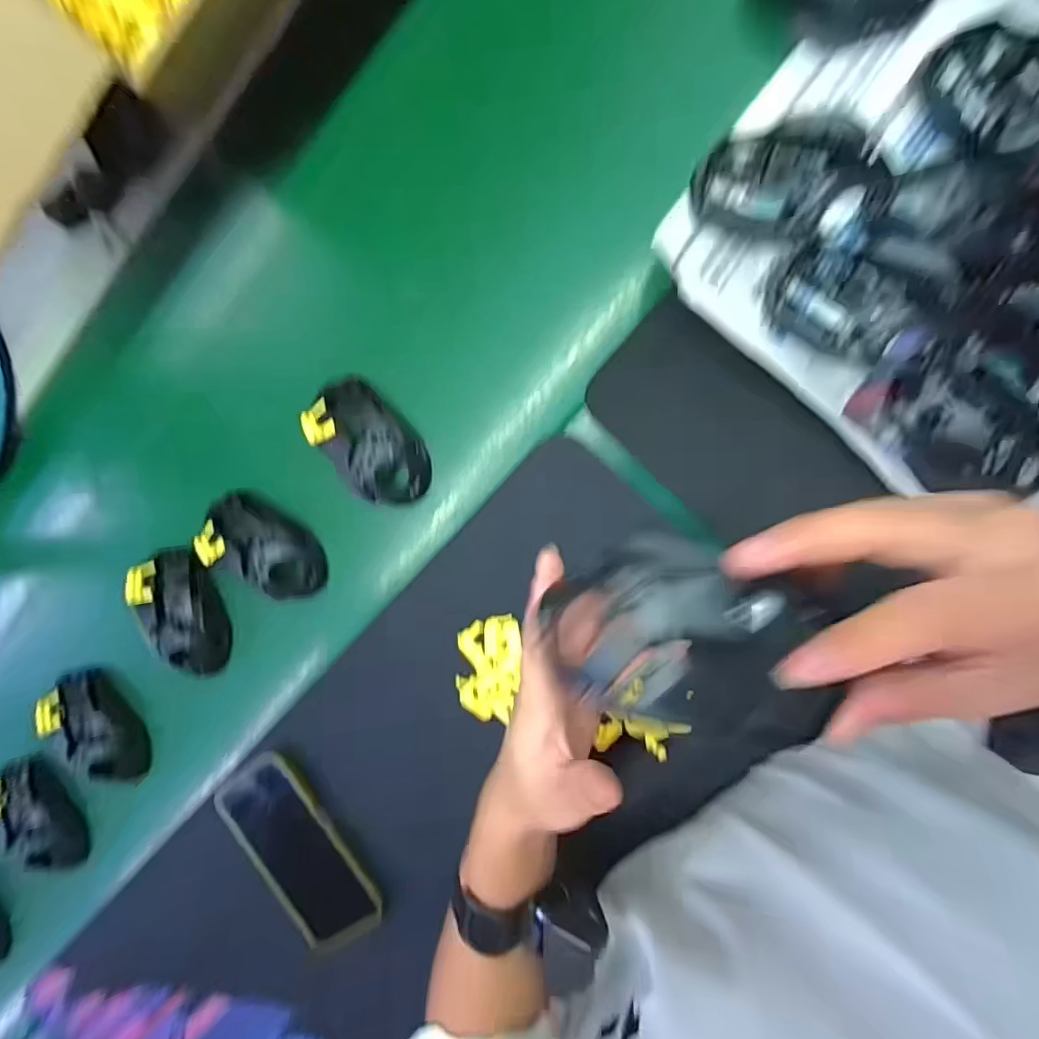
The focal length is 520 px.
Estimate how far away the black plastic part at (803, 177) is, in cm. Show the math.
Endpoints: (691, 210), (883, 158)
Real span: about 13.0 cm
Apparent span = sqrt((883 - 691)^2 + (210 - 158)^2) = 199 px
Depth = focal length * real span / apparent span = 520 * 13.0 / 199 = 34.0 cm
